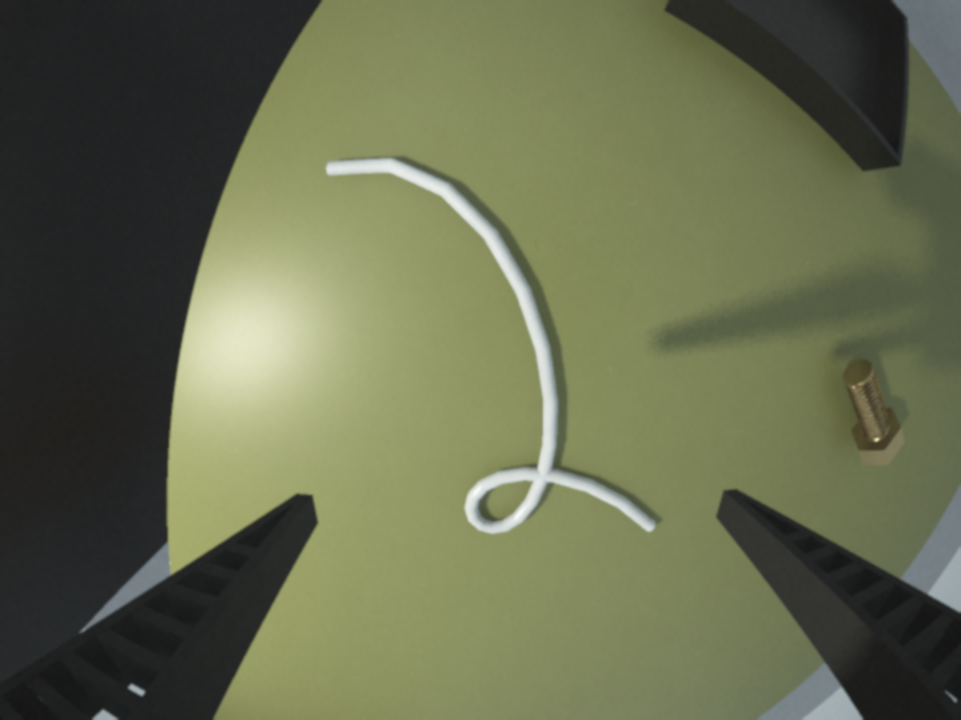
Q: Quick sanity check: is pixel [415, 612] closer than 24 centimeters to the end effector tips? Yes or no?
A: Yes.
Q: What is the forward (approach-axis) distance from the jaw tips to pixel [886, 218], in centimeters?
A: 8.3 centimeters.
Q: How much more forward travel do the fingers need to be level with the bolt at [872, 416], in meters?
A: 0.064 meters.
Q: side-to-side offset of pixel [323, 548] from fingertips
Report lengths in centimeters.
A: Left: 9.8 centimeters.
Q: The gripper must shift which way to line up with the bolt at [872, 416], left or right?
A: Right.
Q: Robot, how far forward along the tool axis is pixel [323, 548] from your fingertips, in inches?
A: 4.0 inches.
